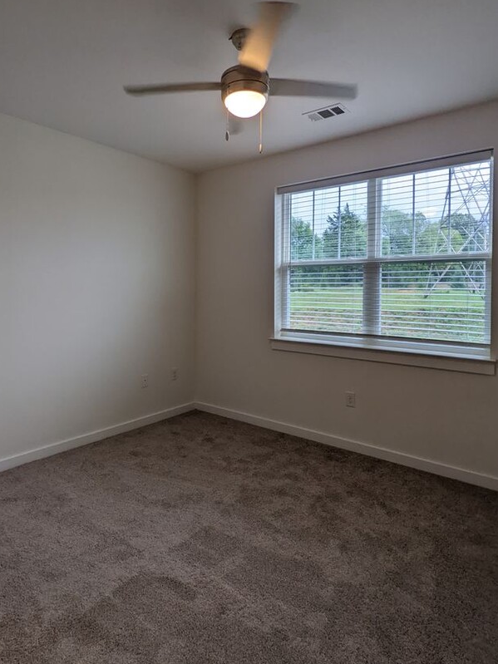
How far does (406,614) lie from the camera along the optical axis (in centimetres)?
183

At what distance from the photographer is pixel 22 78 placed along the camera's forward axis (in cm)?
223

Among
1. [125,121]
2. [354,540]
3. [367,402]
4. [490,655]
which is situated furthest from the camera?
[367,402]

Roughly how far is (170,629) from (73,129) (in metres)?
3.17

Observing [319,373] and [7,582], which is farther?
[319,373]

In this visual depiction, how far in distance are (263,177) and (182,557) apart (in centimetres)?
308

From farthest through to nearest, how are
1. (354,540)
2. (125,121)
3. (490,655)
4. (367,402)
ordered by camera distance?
(367,402) > (125,121) > (354,540) > (490,655)

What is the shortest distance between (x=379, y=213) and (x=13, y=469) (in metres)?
3.34

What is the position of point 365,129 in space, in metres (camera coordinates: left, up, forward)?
(-0.89, 1.56, 3.13)

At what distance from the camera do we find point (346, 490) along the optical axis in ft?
9.29

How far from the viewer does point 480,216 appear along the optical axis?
2874 millimetres

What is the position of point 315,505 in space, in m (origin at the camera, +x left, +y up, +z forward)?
(-0.39, -1.03, 2.64)

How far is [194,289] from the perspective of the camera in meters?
4.41

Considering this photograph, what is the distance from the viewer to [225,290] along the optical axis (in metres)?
4.17

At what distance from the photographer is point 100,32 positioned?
72.2 inches

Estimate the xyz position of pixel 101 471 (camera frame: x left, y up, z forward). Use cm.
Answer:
(105, -98, 299)

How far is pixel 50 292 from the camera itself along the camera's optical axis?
124 inches

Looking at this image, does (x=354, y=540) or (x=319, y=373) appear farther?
(x=319, y=373)

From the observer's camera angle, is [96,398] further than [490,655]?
Yes

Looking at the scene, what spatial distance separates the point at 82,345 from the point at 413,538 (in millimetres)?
2662

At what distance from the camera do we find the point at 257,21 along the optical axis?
5.90ft

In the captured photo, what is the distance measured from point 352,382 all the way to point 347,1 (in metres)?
2.56

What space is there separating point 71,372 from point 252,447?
1.60 metres
